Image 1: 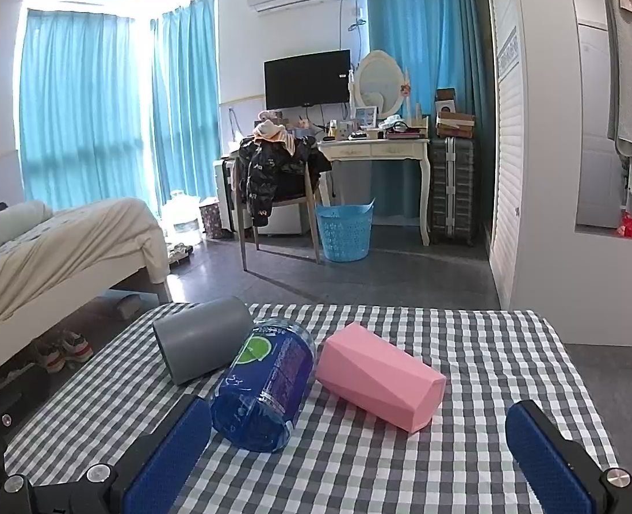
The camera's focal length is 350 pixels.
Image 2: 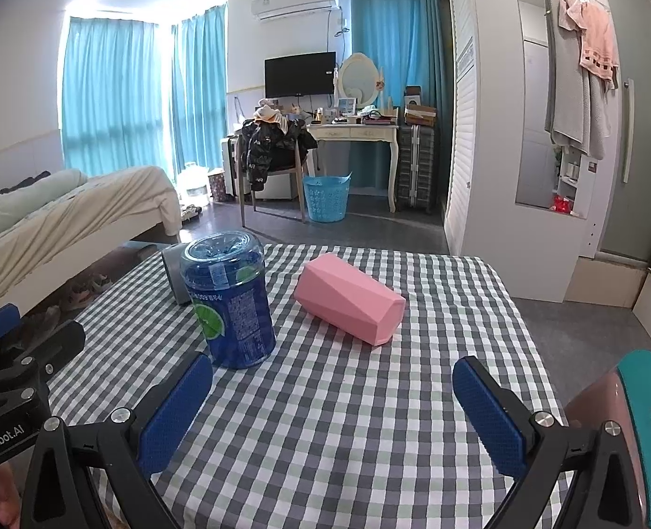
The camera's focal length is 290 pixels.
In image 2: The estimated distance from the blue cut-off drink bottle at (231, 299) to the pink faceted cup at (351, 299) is 0.11 m.
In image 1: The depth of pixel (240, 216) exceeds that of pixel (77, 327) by 0.51 m.
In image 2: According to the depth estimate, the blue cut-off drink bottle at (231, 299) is 0.21 m from the camera.
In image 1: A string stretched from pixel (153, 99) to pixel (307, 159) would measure 2.49 m.
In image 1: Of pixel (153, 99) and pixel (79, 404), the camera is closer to pixel (79, 404).
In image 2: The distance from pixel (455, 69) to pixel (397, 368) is 2.02 m.
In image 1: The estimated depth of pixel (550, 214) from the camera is 0.96 m.
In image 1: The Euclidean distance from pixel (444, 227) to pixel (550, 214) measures 1.28 m.
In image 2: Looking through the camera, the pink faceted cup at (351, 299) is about 0.26 m away.
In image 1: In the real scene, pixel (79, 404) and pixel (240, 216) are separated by 1.79 m, point to point.
